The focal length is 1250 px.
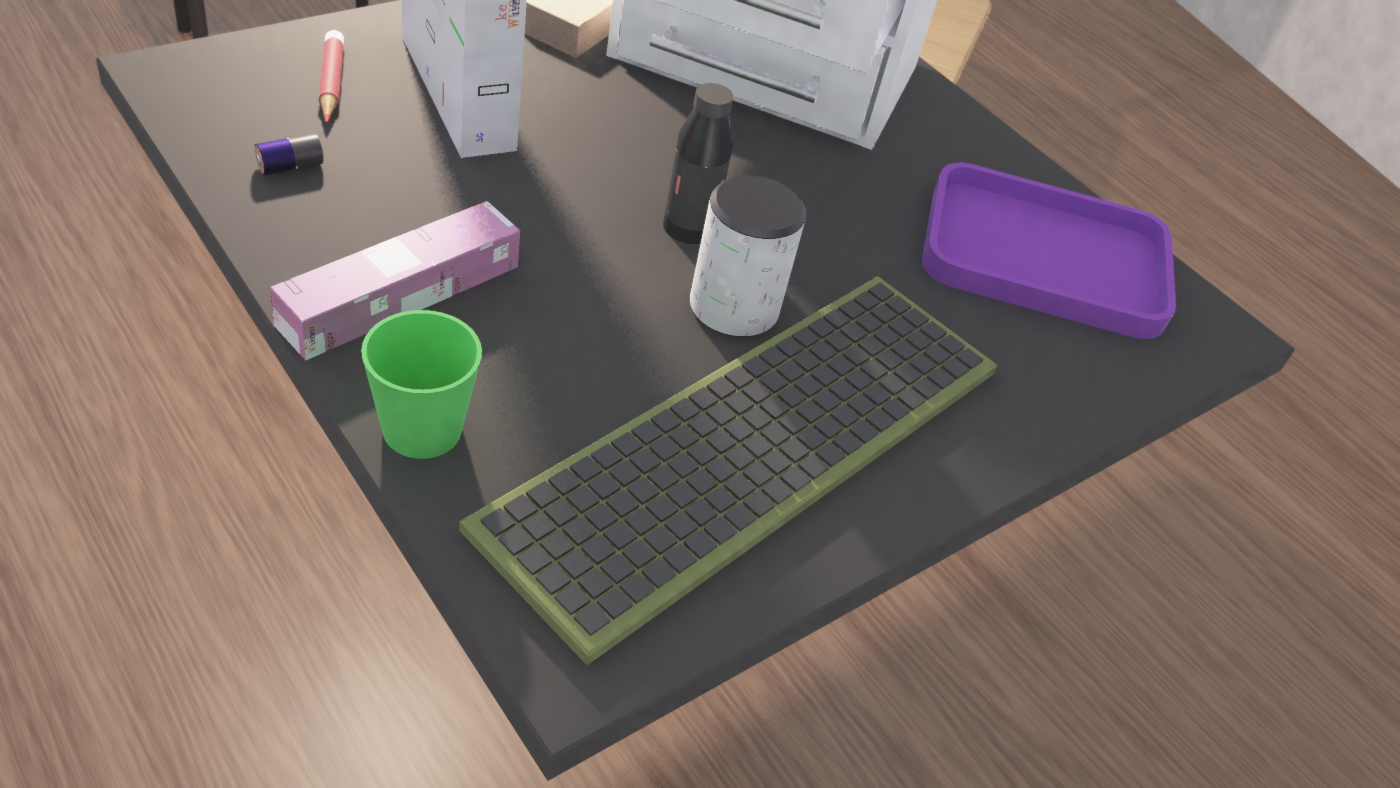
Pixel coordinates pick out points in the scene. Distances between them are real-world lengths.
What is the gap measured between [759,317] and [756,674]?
95.2 centimetres

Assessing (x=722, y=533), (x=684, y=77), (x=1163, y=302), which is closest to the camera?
(x=722, y=533)

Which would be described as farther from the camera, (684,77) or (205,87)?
(684,77)

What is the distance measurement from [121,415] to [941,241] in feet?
4.61

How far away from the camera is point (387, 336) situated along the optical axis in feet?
2.79

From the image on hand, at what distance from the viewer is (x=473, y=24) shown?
1015 mm

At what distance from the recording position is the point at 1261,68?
10.959 feet

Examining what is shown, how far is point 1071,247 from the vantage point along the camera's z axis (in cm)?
115.3

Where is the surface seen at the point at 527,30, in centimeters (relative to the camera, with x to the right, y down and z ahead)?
(-17.3, -36.4, 125.6)

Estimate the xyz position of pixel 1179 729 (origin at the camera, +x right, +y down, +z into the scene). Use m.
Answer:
(0.714, 0.499, 1.866)

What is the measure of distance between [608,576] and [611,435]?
0.400 ft

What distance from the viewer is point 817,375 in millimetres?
962

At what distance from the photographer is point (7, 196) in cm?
225.5

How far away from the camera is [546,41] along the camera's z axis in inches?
49.28

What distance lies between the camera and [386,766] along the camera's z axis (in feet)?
5.36

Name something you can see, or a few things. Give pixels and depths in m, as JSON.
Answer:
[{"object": "battery", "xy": [289, 154], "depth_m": 1.039}, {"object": "tray", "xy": [1051, 250], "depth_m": 1.145}]

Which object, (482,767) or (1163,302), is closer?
(1163,302)

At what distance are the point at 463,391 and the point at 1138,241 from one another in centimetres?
68.1
